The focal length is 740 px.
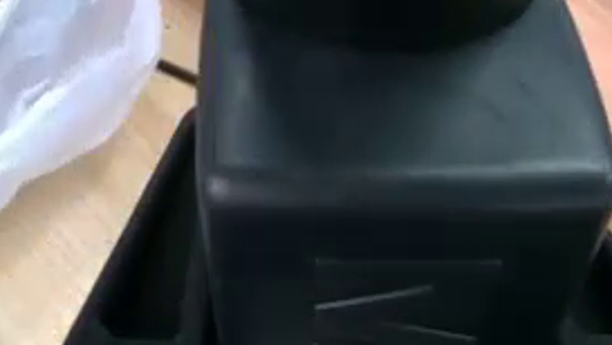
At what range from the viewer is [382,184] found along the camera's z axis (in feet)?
0.202

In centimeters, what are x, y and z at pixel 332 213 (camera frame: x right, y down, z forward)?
(0.2, 0.3, 6.2)

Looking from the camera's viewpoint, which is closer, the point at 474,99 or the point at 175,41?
the point at 474,99

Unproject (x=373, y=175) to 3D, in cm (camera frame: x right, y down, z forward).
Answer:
(0.6, 0.0, 6.2)

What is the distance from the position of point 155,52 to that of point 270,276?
0.292 meters

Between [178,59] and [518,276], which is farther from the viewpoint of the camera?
[178,59]

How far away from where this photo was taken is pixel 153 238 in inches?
3.64

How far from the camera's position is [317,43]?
0.068 m

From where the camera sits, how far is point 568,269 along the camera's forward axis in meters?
0.068

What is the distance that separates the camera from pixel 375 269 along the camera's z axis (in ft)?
0.220

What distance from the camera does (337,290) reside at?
0.227 feet

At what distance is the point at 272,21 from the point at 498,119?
23 mm

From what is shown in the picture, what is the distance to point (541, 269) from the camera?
0.068 meters

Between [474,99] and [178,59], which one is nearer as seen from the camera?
[474,99]

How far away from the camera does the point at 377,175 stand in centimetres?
6.2

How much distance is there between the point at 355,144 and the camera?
6.3cm

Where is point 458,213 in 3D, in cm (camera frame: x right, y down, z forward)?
(1.3, 0.3, 6.2)

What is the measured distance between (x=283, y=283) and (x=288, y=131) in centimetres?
1.5
